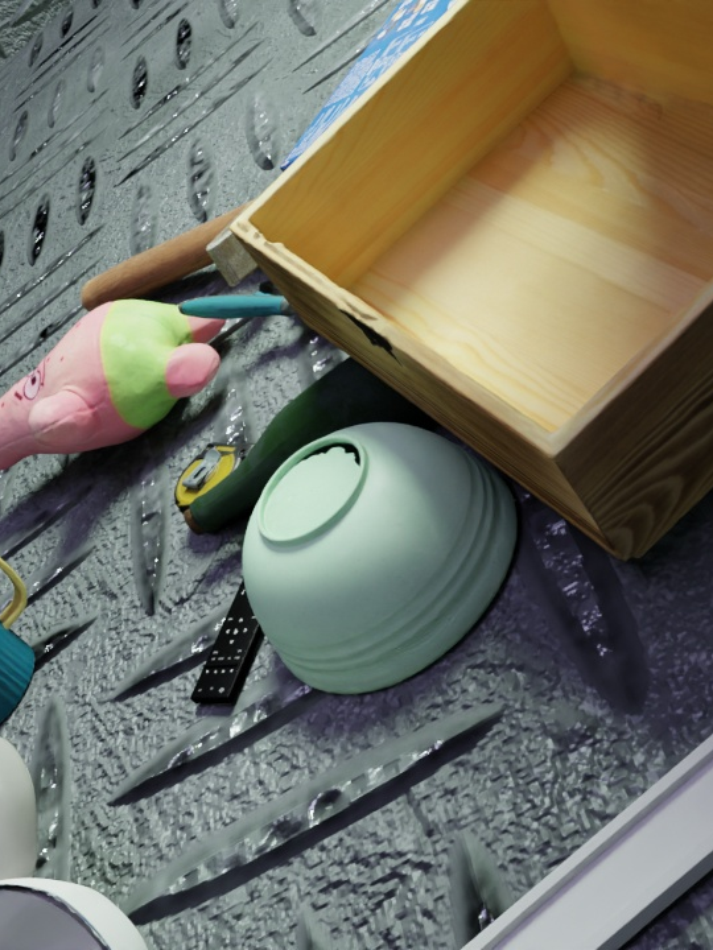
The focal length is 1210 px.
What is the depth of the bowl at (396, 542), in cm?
61.8
